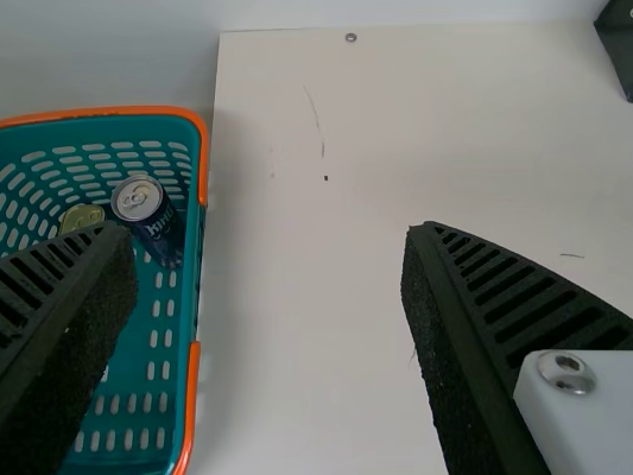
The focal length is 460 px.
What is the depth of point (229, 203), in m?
0.494
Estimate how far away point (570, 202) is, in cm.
48.3
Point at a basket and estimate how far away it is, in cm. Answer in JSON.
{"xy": [4, 184], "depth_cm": 52.2}
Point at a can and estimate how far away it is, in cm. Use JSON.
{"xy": [80, 216], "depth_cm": 59.9}
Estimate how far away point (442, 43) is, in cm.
58.8
